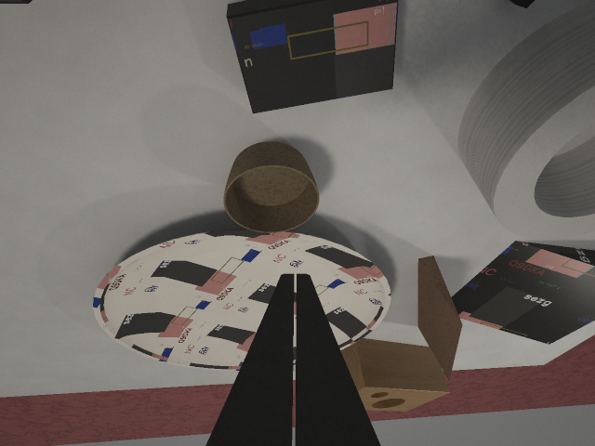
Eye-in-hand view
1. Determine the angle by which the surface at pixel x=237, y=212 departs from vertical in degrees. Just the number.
7
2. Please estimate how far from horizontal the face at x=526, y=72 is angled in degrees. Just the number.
90
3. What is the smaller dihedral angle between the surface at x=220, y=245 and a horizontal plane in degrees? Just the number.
20
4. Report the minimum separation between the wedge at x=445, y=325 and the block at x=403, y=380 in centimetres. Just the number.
4.4
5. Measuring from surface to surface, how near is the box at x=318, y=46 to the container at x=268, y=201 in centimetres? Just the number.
2.4
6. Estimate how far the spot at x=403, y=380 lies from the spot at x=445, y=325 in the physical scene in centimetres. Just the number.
14.1
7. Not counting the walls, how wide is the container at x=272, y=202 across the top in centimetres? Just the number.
5.2
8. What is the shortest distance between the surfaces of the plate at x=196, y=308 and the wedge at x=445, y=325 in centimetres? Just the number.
3.3
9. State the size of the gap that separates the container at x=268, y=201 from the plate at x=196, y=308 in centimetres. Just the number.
0.3
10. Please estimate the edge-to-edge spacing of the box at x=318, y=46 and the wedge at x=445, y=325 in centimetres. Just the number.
17.4
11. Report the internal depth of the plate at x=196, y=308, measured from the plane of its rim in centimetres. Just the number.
1.8
